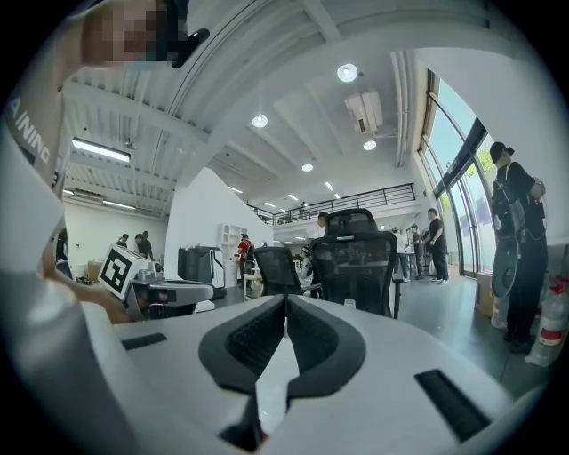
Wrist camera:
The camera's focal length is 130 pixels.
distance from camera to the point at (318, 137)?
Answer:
483 centimeters
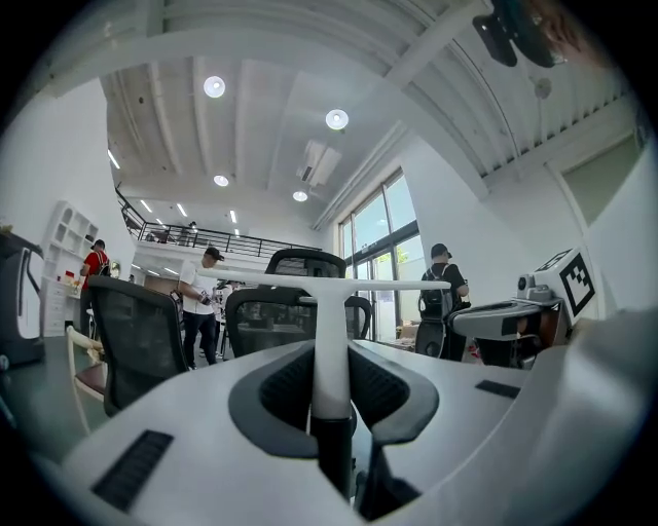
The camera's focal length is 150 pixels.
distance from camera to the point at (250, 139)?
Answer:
360 centimeters
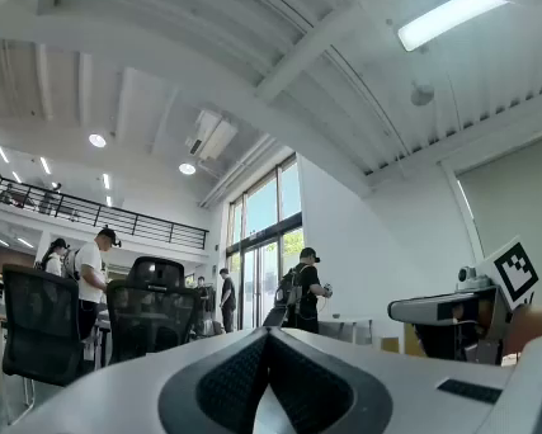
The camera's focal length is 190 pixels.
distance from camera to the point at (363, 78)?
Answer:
139 centimeters
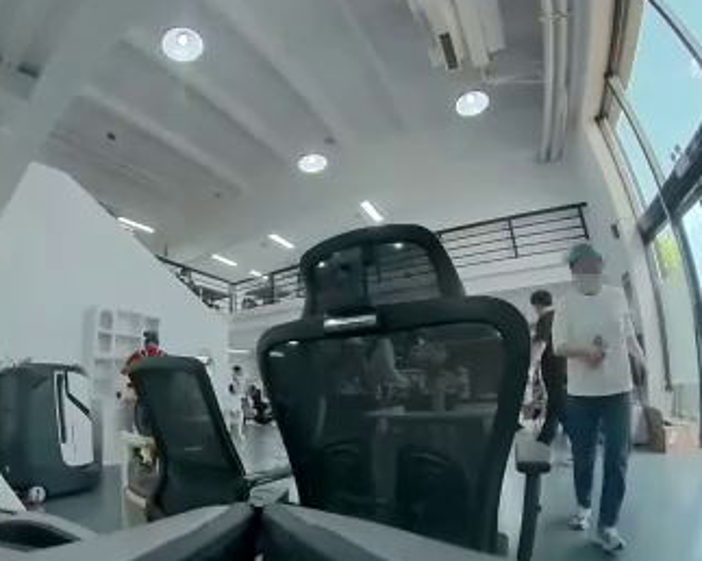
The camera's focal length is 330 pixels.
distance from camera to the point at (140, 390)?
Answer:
90 centimeters
